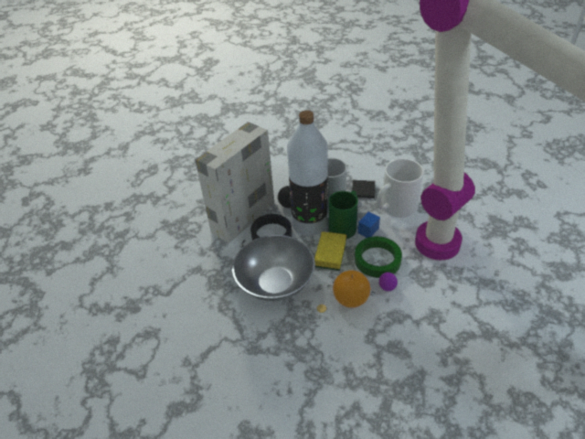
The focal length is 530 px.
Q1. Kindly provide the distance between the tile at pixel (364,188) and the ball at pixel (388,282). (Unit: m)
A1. 0.329 m

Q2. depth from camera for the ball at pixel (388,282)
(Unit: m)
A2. 1.105 m

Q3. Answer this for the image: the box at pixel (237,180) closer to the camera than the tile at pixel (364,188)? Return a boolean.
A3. true

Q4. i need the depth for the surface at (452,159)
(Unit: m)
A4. 1.025 m

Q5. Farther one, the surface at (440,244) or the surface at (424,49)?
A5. the surface at (424,49)

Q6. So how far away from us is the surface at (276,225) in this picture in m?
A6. 1.290 m

